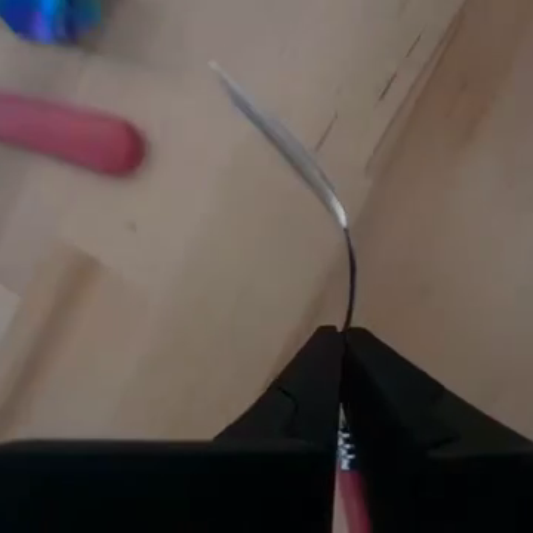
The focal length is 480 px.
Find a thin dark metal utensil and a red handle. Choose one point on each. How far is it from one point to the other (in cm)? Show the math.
Thin dark metal utensil: at (290, 147), depth ≈ 15.3 cm
Red handle: at (83, 135), depth ≈ 16.2 cm
Offset across the image ≈ 7.1 cm
Depth offset = 16.2 - 15.3 = 0.9 cm
Distance = sqrt(offset across the image^2 + depth offset^2) = sqrt(7.1^2 + 0.9^2) = 7.2 cm
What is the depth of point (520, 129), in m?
0.139
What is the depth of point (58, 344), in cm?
16.6
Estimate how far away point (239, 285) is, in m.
0.154
